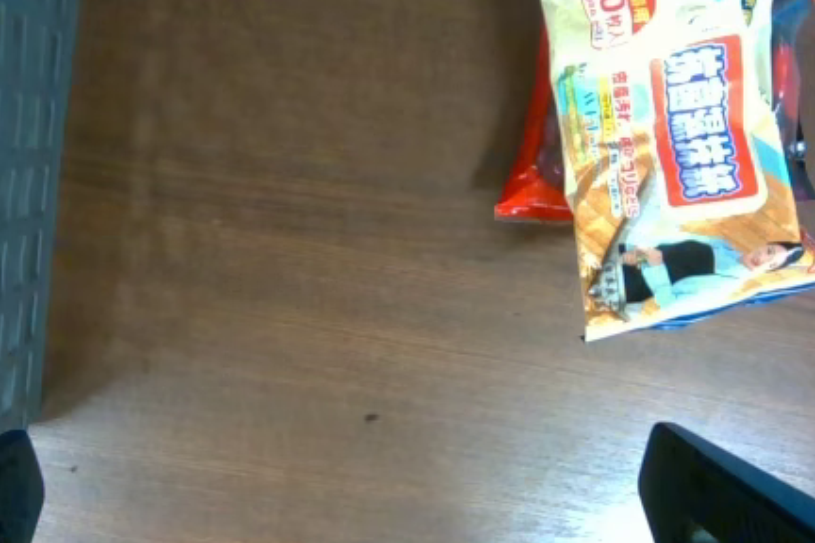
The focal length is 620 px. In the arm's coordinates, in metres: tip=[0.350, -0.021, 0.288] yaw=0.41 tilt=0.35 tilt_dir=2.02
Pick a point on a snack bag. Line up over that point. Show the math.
Snack bag: pixel (693, 244)
Going straight down, the gripper lands at: (349, 247)
Offset right in the image ~ 0.175 m
Offset up in the image ~ 0.013 m
Image right, in the arm's axes = (cos(yaw), sin(yaw)) = (cos(0.41), sin(0.41)) = (0.917, 0.399)
Image up, in the arm's axes = (-sin(yaw), cos(yaw)) = (-0.399, 0.917)
Move = offset right * image right + offset up * image up = 0.175 * (0.917, 0.399) + 0.013 * (-0.399, 0.917) = (0.155, 0.082) m
Target = tip + move = (0.350, -0.021) + (0.155, 0.082) = (0.505, 0.061) m
Length of the move = sqrt(0.155**2 + 0.082**2) = 0.175 m
Lined up before moving (within 0.02 m)? 0.175 >= 0.02, so no
